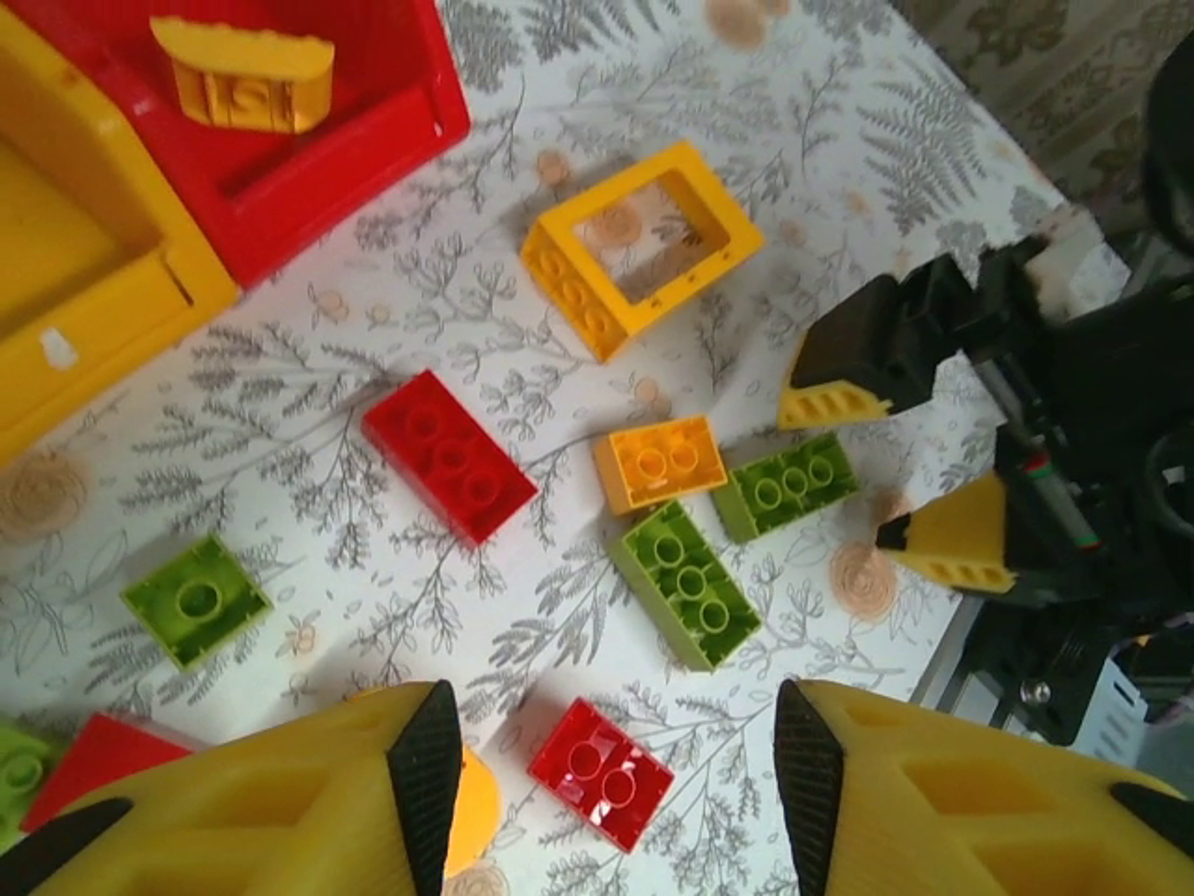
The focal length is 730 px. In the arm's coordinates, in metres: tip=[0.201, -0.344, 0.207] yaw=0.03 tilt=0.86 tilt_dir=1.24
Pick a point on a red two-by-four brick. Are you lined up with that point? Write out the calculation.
Red two-by-four brick: at (420, 428)
Spot straight below the gripper: (416, 710)
Error right in the picture ≈ -0.009 m
Error up in the picture ≈ 0.099 m
Picture right, in the arm's axes = (cos(yaw), sin(yaw)) = (cos(0.03), sin(0.03)) = (1.000, 0.030)
Picture up, in the arm's axes = (-sin(yaw), cos(yaw)) = (-0.030, 1.000)
Move = error right · picture right + error up · picture up = -0.009 · (1.000, 0.030) + 0.099 · (-0.030, 1.000) = (-0.012, 0.099) m
Goal = tip + move = (0.201, -0.344) + (-0.012, 0.099) = (0.189, -0.245) m
Length of the move = √((-0.012)² + 0.099²) = 0.100 m
Lined up (within 0.02 m)? 0.100 ≥ 0.02, so no
